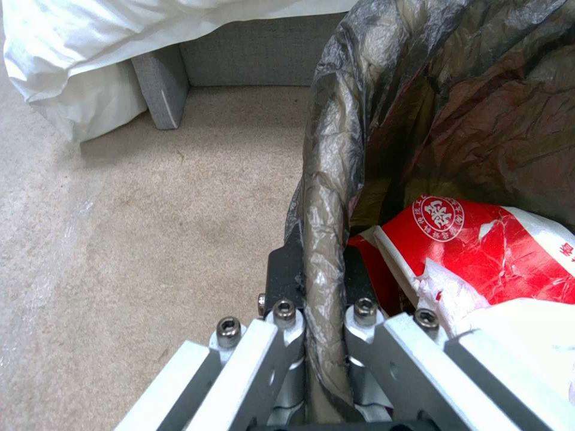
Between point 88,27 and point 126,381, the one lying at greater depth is point 88,27.
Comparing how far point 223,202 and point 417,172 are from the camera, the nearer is point 417,172.
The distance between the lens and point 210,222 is 0.586 meters.
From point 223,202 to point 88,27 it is 0.336 meters.
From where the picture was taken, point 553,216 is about 0.201 meters away.
